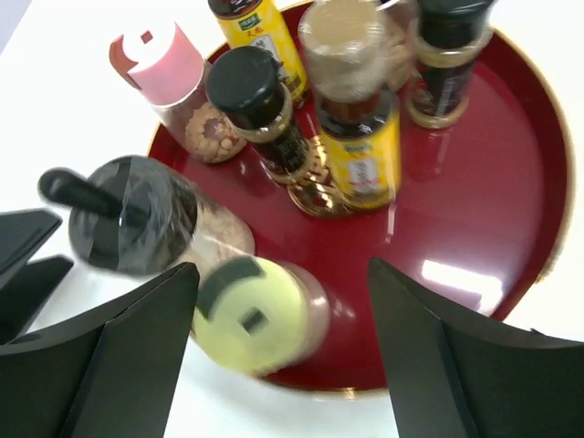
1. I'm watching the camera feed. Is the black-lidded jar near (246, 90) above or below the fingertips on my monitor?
above
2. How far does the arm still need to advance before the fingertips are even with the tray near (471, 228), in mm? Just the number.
66
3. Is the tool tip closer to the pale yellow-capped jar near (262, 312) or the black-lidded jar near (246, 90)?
pale yellow-capped jar
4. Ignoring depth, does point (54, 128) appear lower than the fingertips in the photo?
no
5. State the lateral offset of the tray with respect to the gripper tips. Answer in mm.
right 122
